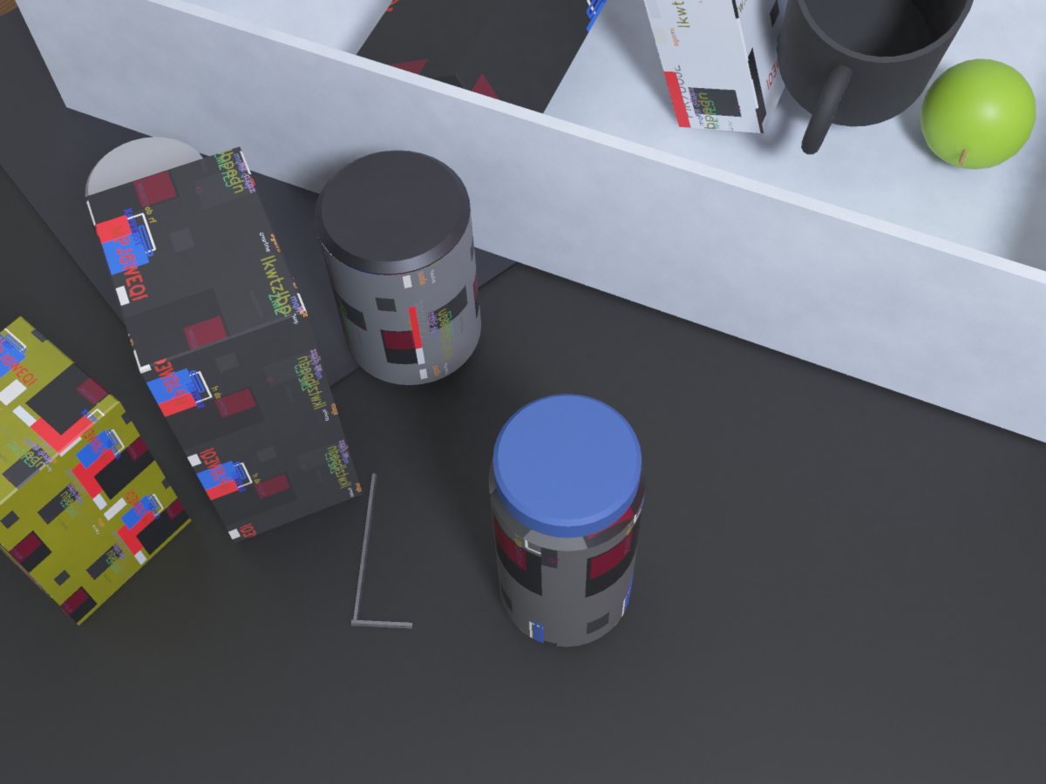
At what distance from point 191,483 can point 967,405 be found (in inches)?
15.78

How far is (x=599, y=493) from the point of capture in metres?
0.492

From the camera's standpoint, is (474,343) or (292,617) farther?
(474,343)

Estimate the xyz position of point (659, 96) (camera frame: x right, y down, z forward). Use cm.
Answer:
(8.3, -18.0, 77.4)

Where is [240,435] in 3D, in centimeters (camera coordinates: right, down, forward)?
(-12.3, 1.9, 55.6)

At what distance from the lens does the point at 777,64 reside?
0.736 metres

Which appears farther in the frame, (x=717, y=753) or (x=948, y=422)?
(x=948, y=422)

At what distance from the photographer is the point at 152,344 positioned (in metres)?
0.496

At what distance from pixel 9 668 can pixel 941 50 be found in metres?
0.547

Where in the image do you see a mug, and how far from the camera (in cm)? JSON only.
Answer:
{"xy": [856, 72], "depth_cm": 64.2}

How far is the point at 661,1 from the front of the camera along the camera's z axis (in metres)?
0.685

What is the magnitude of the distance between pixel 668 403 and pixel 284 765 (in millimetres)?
264

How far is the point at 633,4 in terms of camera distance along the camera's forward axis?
81.3cm

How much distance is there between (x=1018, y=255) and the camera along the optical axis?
709 mm

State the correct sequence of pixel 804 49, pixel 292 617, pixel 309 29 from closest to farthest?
pixel 292 617
pixel 804 49
pixel 309 29

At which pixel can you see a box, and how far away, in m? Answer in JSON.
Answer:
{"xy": [225, 341], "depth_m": 0.497}

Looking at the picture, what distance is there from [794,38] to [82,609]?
18.10 inches

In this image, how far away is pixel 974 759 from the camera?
22.74 inches

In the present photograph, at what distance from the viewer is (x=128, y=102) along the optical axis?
0.750m
